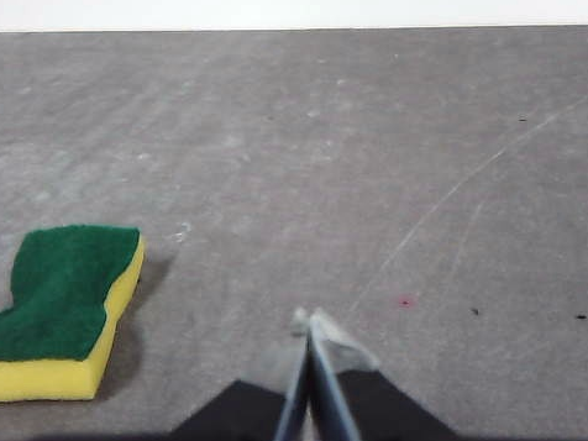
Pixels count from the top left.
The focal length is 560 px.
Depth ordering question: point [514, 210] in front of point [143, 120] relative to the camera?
yep
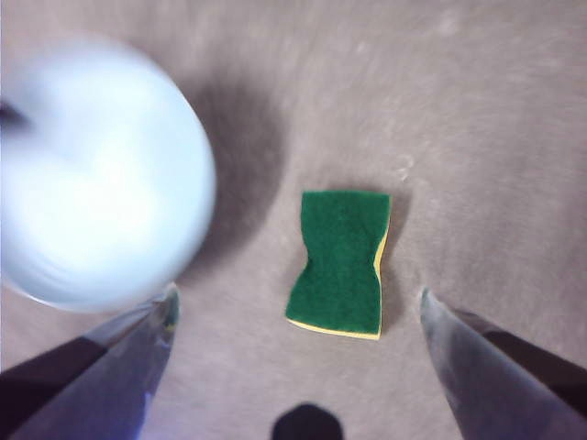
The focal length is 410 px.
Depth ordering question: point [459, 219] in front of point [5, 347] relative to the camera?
yep
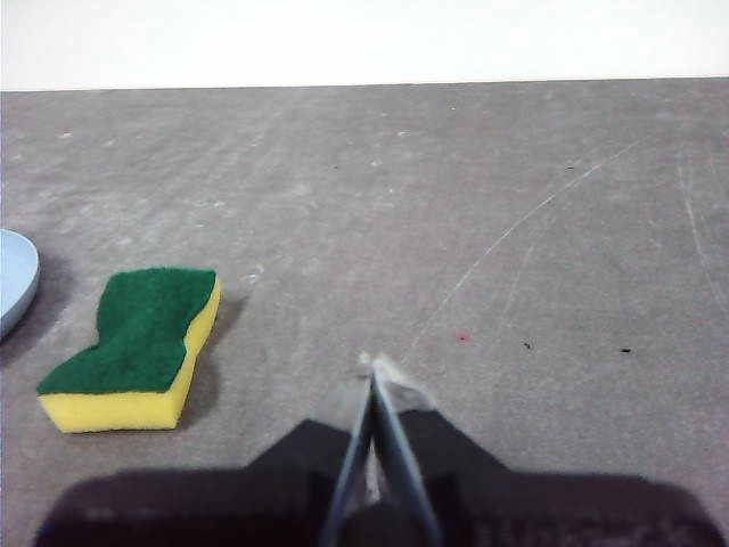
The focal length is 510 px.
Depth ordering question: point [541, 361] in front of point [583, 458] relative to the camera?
nope
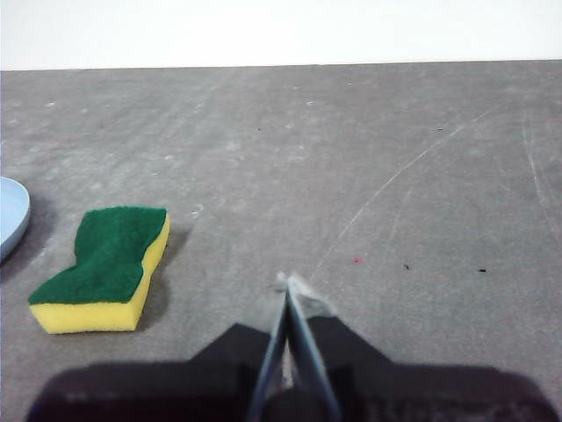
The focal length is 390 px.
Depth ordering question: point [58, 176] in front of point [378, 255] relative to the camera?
nope
